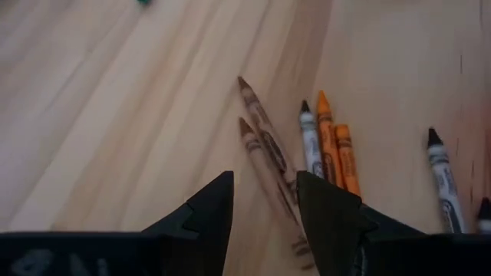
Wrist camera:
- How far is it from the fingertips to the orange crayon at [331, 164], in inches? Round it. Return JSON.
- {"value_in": 2}
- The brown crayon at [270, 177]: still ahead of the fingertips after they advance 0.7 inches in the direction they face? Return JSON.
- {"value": true}
